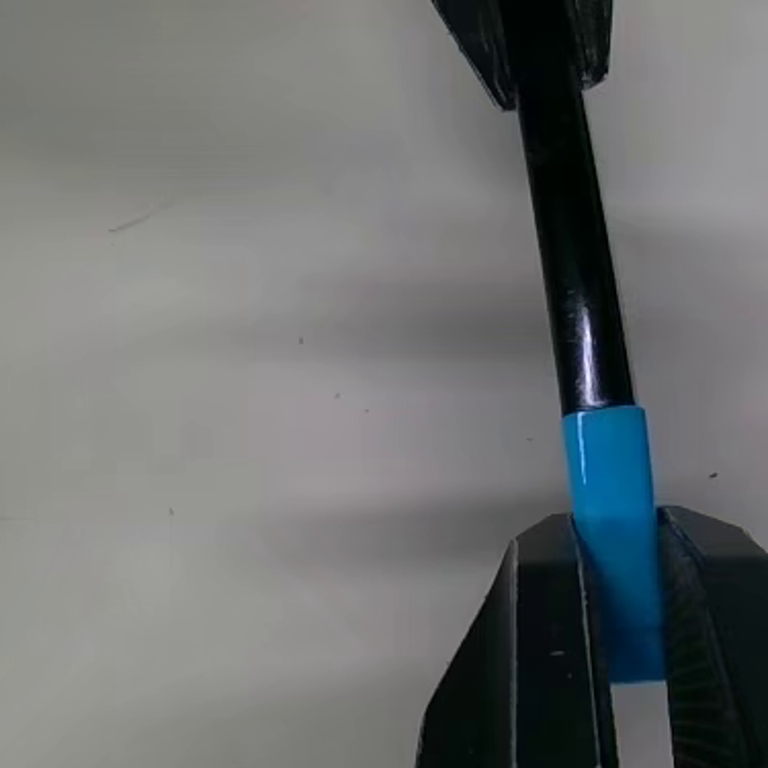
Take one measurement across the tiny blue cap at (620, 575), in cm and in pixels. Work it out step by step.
Actual size ≈ 3.2 cm
Edge pixels: (602, 407), (633, 682)
Apparent size = √((633 − 602)² + (682 − 407)²) = 277 px
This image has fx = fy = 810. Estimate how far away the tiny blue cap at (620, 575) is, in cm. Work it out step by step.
Distance = focal length × actual size / apparent size = 810 × 3.2 / 277 = 9.4 cm
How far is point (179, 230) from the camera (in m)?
0.173
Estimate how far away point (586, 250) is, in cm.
10.2
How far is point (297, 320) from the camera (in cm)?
17.4
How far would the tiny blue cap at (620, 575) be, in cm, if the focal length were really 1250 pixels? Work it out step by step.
Distance = focal length × actual size / apparent size = 1250 × 3.2 / 277 = 14.4 cm
